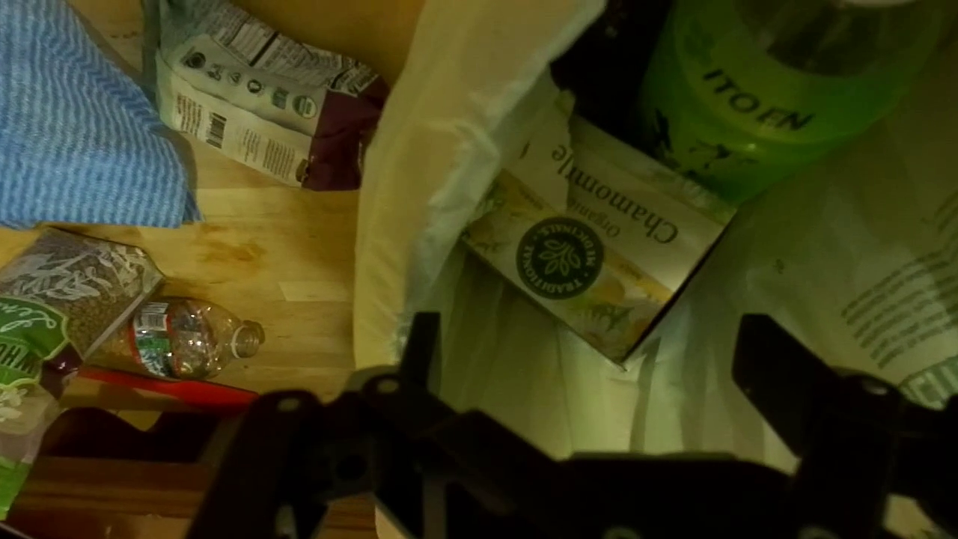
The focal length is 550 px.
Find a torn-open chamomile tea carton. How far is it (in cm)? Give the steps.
Position in the image: (596, 227)
Edge pixels: (512, 163), (677, 288)
Span in pixels = √((677 − 512)² + (288 − 163)²) = 207 px
Real span ≈ 7.4 cm
Depth = focal length × real span ÷ span in pixels = 550 × 7.4 ÷ 207 = 19.7 cm
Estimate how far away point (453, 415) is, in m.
0.10
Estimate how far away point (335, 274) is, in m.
0.45
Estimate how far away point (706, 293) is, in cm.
26.2
